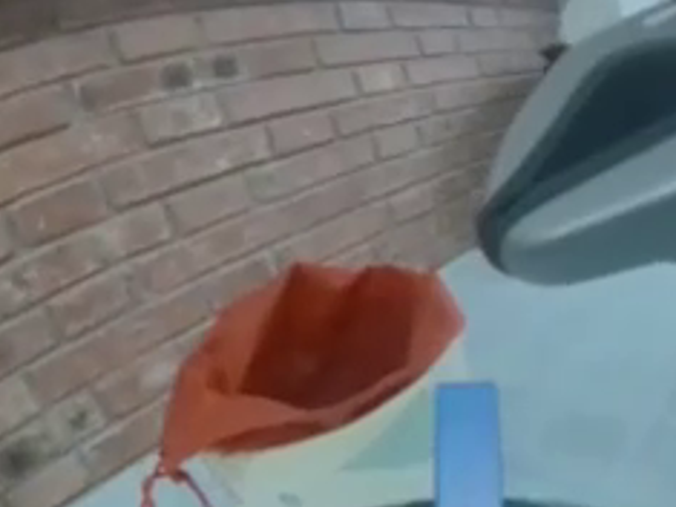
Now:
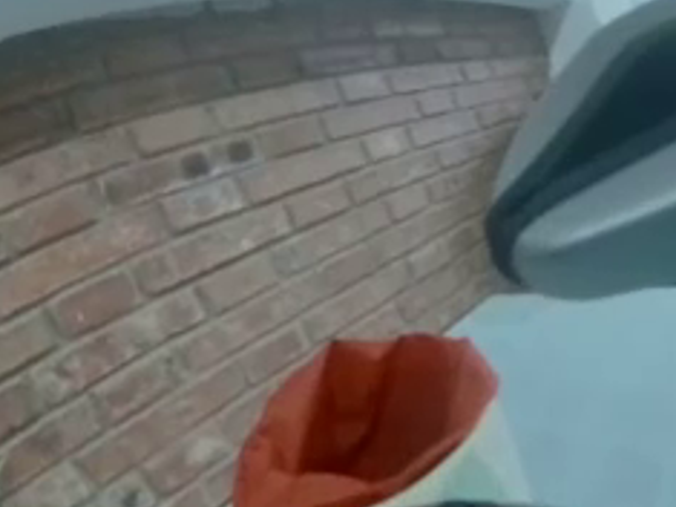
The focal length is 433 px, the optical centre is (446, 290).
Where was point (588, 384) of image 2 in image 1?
[558, 344]
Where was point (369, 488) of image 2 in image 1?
[310, 416]
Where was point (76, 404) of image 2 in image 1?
[30, 316]
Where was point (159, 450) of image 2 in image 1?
[112, 371]
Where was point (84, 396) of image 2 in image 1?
[39, 307]
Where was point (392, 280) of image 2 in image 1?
[371, 221]
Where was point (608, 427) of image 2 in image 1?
[573, 389]
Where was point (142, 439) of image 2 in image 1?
[96, 357]
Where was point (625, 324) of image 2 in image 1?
[603, 290]
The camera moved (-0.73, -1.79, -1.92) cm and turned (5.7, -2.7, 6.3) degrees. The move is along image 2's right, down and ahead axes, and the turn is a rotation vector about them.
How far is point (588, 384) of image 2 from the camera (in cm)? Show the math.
Same point in image 1: (558, 344)
Lens distortion: small
Corrected for the turn = (558, 344) rotated by (-5.7, 2.7, -6.3) degrees = (590, 375)
Disparity in y = 375 - 384 = -9 px, too small to triangulate
Depth by eye ~ 54.4 cm
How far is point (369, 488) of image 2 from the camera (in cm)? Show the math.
Same point in image 1: (310, 416)
Lens distortion: too large to triangulate
Depth by eye ~ 20.0 cm
